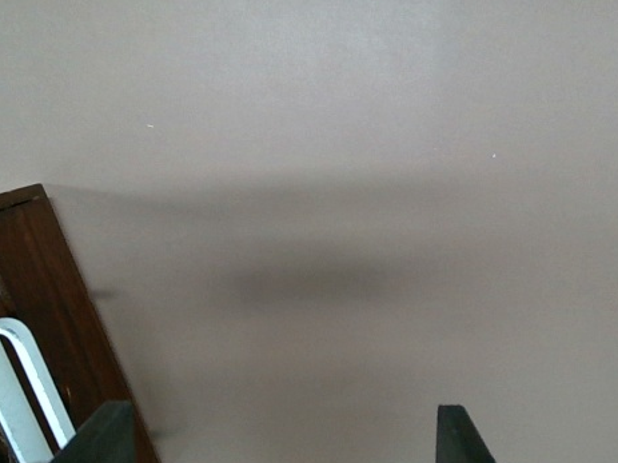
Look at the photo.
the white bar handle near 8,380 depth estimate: 39 cm
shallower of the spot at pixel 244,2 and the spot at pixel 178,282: the spot at pixel 244,2
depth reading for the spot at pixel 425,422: 57 cm
